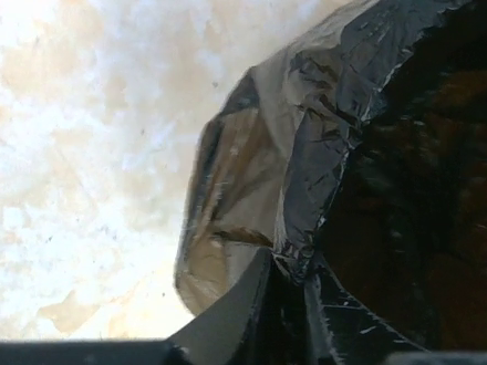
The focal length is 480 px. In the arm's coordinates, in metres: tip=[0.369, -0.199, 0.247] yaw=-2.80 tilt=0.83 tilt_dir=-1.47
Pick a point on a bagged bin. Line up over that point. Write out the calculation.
Bagged bin: at (478, 152)
Going straight down, the gripper lands at: (214, 205)
Gap right in the image: about 0.151 m
Gap up in the image: about 0.039 m
Image right, in the arm's axes = (cos(yaw), sin(yaw)) = (cos(-2.80), sin(-2.80)) = (-0.942, -0.335)
Image up, in the arm's axes = (-sin(yaw), cos(yaw)) = (0.335, -0.942)
Move = gap right * image right + gap up * image up = 0.151 * (-0.942, -0.335) + 0.039 * (0.335, -0.942) = (-0.129, -0.087) m
Goal = tip + move = (0.369, -0.199) + (-0.129, -0.087) = (0.240, -0.286) m
Length of the move = sqrt((-0.129)^2 + (-0.087)^2) = 0.156 m
Lined up before the move (within 0.02 m)? 0.156 >= 0.02, so no
